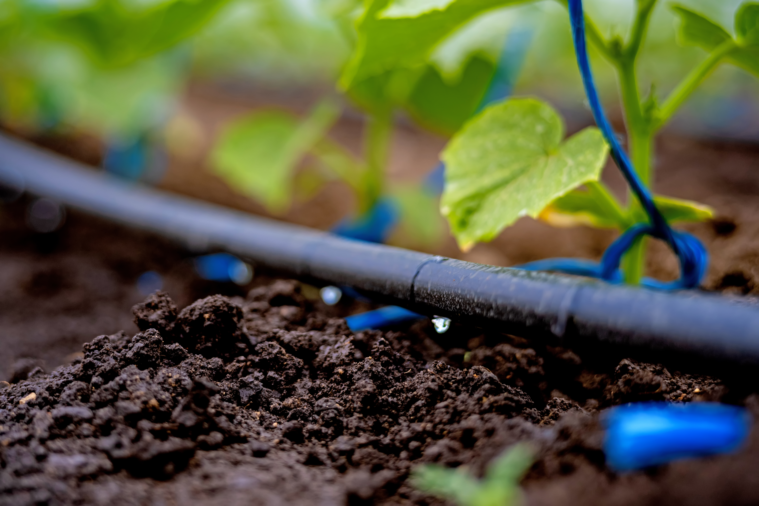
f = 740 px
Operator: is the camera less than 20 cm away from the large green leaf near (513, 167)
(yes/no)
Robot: No
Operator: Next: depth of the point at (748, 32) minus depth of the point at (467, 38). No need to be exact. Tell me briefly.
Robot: Something like -15 cm.
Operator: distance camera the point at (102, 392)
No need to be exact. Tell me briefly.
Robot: Roughly 21 cm from the viewpoint.
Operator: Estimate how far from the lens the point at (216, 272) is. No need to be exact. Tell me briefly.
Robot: 38 cm or so.
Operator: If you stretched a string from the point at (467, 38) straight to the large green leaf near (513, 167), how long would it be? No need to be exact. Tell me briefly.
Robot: Just about 15 cm.
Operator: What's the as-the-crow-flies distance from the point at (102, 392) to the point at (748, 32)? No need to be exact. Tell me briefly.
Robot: Roughly 23 cm in a straight line.
